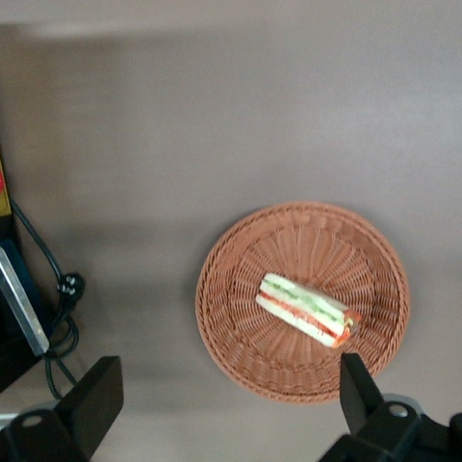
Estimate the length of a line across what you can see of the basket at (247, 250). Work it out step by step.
True span ≈ 29.1 cm
Edges: (207, 349), (396, 254)
Apparent span = √((396 - 207)² + (349 - 254)²) = 212 px
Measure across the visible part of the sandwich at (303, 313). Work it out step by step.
True span ≈ 5.3 cm
Edges: (295, 327), (317, 291)
Apparent span = √((317 - 295)² + (327 - 291)²) = 42 px
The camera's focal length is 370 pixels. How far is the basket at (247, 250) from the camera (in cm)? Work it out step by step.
Depth = focal length · true span / apparent span = 370 · 29.1 / 212 = 50.8 cm
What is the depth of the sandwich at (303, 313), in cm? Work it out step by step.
Depth = focal length · true span / apparent span = 370 · 5.3 / 42 = 46.7 cm
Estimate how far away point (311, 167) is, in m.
0.532
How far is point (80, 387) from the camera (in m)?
0.119
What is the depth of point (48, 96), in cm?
51.6
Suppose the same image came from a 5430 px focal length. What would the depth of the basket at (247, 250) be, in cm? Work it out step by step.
Depth = focal length · true span / apparent span = 5430 · 29.1 / 212 = 745.3 cm
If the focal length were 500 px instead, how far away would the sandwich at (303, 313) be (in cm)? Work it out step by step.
Depth = focal length · true span / apparent span = 500 · 5.3 / 42 = 63.1 cm
